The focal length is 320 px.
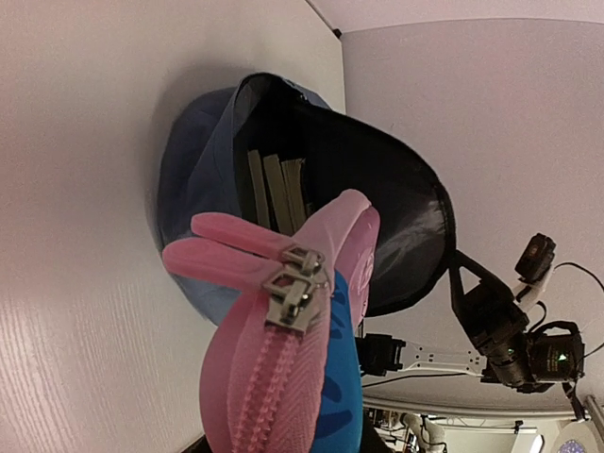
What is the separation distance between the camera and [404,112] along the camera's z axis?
75.7 cm

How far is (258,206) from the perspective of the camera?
0.392m

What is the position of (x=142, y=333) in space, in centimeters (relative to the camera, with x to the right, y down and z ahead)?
(-13.6, 10.1, 25.4)

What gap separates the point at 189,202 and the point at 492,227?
703 mm

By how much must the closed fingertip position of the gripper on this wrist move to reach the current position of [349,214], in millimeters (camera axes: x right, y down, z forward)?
(24, -54, 44)

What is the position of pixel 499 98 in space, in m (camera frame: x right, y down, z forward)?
(0.508, -0.301, 0.643)

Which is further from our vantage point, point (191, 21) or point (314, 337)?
point (191, 21)

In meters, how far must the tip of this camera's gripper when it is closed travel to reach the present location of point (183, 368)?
0.256

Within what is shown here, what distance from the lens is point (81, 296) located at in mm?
203

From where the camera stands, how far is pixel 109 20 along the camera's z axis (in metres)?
0.206

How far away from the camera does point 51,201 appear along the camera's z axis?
182 mm

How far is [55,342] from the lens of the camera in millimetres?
178

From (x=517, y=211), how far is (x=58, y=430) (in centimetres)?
88.5

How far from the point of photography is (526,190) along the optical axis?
2.073 ft

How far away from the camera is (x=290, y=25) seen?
50.4 centimetres

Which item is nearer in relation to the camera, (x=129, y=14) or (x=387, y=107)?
(x=129, y=14)

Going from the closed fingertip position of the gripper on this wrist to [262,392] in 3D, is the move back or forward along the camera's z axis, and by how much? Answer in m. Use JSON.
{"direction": "back", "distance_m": 0.025}

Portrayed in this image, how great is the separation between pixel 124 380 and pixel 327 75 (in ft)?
2.193

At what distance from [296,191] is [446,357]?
1.562ft

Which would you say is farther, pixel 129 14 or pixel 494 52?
pixel 494 52

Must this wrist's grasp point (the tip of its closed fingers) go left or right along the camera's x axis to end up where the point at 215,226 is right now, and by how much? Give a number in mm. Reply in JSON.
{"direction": "left", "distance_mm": 27}

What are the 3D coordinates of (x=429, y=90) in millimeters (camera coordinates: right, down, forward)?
(345, -332, 722)

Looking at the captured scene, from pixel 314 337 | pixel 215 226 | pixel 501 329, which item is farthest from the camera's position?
pixel 501 329

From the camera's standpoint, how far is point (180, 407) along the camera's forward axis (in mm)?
287

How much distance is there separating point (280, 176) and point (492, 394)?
81.7 centimetres

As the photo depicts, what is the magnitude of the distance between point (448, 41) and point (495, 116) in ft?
0.772

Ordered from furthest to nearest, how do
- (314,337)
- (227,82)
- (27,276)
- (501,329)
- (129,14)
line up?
(227,82)
(501,329)
(129,14)
(27,276)
(314,337)
